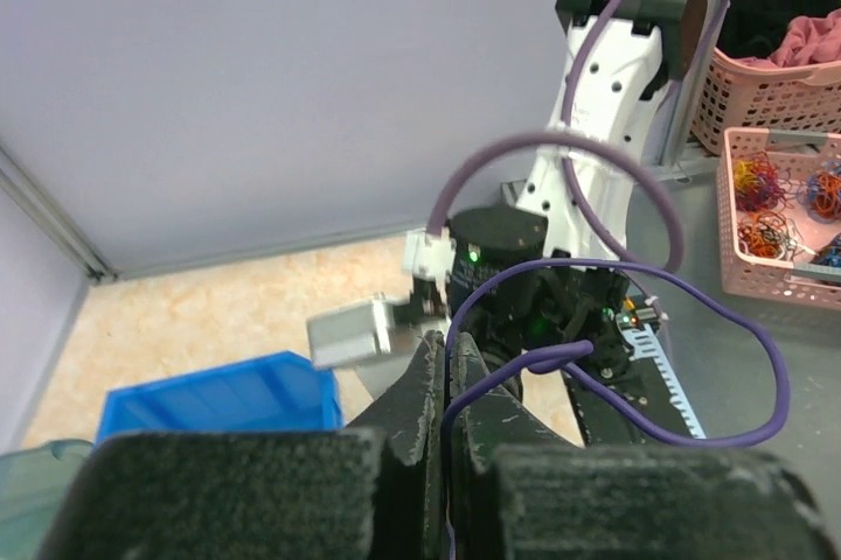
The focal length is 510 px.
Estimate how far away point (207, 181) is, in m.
0.80
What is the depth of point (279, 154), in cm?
77.9
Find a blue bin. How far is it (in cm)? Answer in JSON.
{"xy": [266, 393], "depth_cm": 59.9}
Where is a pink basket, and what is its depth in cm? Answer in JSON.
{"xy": [782, 280], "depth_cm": 64.2}
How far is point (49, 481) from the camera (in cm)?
59.6
